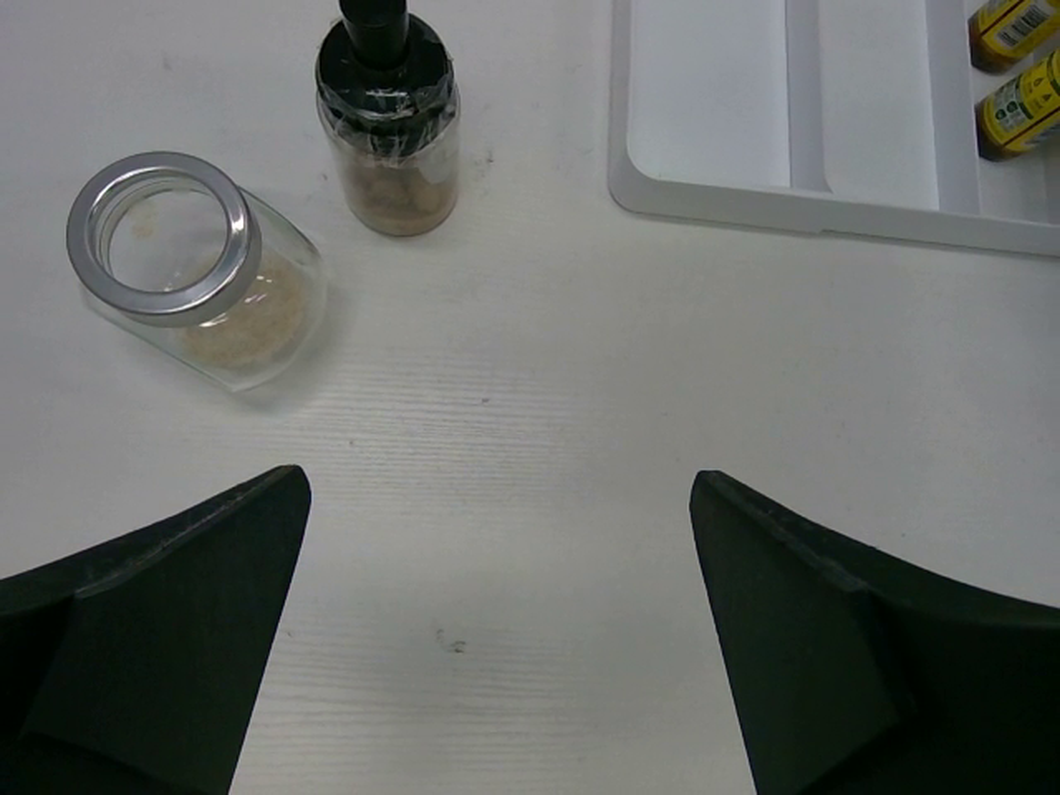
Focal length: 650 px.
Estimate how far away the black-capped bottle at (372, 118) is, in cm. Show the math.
Real span ≈ 6.0 cm
Edge pixels: (320, 118), (459, 118)
Apparent span = 459 - 320 = 139 px
Depth = focal length · real span / apparent span = 650 · 6.0 / 139 = 28.1 cm
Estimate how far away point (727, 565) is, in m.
0.122
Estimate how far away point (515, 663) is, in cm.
33.3
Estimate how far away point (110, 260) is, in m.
0.247
